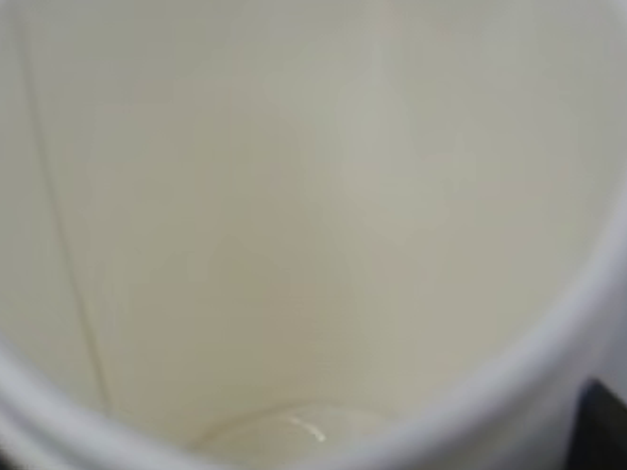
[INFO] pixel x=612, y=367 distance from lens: 7.3 inches
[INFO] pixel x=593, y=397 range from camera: 4.1 inches
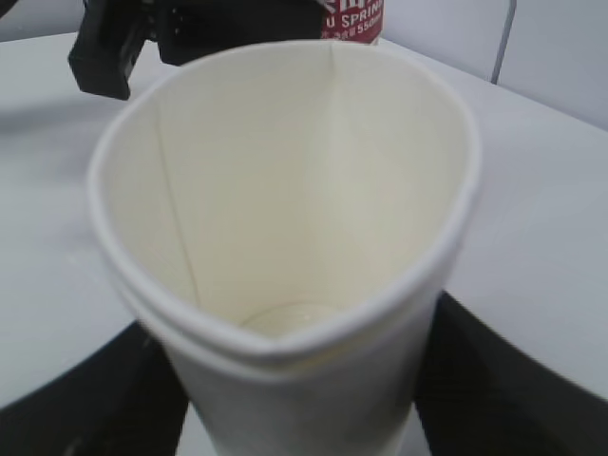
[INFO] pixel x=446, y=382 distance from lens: 3.7 inches
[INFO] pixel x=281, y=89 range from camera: 4.1 inches
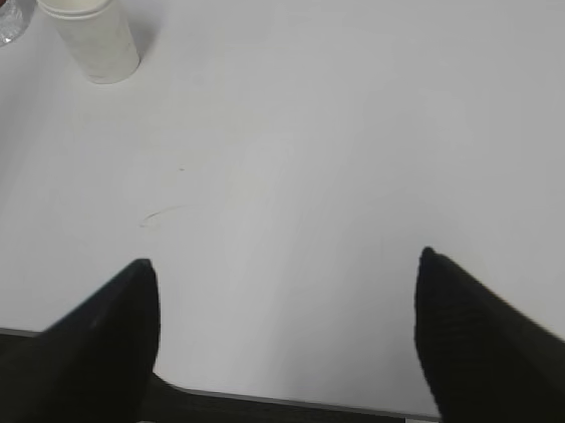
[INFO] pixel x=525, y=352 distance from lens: 3.1 inches
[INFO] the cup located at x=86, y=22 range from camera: 15.3 inches
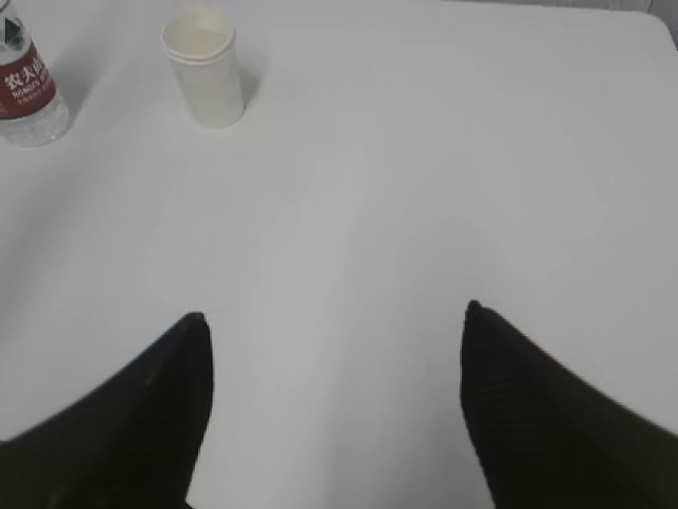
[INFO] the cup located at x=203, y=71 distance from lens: 18.5 inches
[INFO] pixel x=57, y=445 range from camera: 2.7 inches
